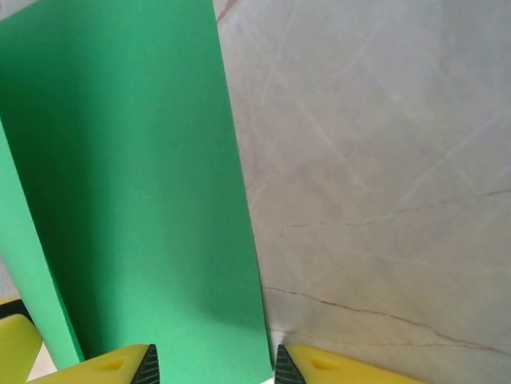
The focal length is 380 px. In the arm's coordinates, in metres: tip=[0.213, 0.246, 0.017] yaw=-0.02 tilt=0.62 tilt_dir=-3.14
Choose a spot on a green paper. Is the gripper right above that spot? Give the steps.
Green paper: pixel (105, 73)
Where the gripper would land: (232, 345)
Error right in the picture ≈ -0.034 m
Error up in the picture ≈ 0.063 m
Picture right, in the arm's axes = (cos(yaw), sin(yaw)) = (cos(-0.02), sin(-0.02)) = (1.000, -0.020)
Picture up, in the arm's axes = (-sin(yaw), cos(yaw)) = (0.020, 1.000)
Move = error right × picture right + error up × picture up = -0.034 × (1.000, -0.020) + 0.063 × (0.020, 1.000) = (-0.033, 0.064) m
Target = tip + move = (0.213, 0.246) + (-0.033, 0.064) = (0.180, 0.310) m
Length of the move = √((-0.033)² + 0.064²) = 0.072 m
Lined up (within 0.02 m)? 0.072 ≥ 0.02, so no
